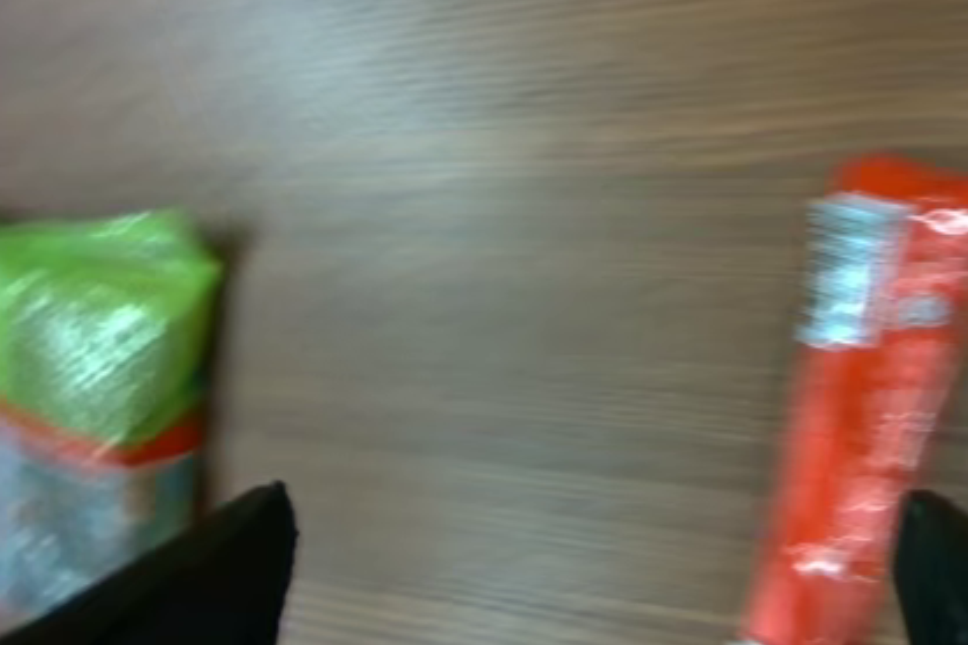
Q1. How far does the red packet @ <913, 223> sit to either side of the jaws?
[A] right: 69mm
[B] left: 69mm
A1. A

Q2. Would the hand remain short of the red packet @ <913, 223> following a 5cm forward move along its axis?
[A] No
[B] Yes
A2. B

